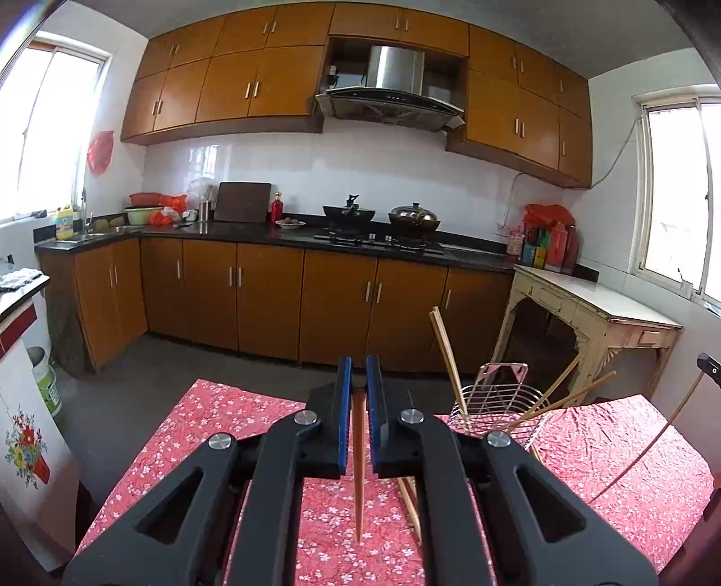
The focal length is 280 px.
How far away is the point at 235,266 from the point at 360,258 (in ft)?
2.20

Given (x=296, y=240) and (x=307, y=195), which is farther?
(x=307, y=195)

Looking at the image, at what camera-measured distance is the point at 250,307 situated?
1464 millimetres

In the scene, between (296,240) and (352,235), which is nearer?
(296,240)

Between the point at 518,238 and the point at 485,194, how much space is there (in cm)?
40.1

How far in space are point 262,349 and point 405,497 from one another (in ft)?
4.66

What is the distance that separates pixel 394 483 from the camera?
312 mm

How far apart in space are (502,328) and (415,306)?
534mm

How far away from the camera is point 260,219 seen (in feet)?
5.84

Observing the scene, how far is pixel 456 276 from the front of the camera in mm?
1414

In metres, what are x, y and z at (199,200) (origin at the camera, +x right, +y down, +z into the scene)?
(-1.191, -0.688, 1.738)

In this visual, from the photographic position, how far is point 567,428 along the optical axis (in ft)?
1.34

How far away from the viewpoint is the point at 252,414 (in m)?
0.40

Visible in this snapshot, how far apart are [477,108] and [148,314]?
251.1 cm

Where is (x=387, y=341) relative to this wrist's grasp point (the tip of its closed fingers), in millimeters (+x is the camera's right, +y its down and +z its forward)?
(153, 231, 1401)

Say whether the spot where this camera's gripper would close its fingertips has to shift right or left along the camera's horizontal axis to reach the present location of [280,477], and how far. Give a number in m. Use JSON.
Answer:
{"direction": "left", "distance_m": 0.018}

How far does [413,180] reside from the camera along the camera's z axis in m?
1.79

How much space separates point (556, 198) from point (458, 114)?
1.22 m

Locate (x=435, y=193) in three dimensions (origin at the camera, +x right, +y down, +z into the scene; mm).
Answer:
(530, -697, 1814)

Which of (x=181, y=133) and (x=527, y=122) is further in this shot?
(x=181, y=133)

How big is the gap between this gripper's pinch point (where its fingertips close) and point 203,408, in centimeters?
39.2

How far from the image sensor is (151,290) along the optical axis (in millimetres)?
1441

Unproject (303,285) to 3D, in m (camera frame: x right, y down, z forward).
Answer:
(-0.292, -0.042, 1.427)

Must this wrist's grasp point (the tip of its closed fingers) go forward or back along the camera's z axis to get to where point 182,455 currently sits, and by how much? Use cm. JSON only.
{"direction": "forward", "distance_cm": 15.0}

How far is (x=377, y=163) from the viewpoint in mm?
1757
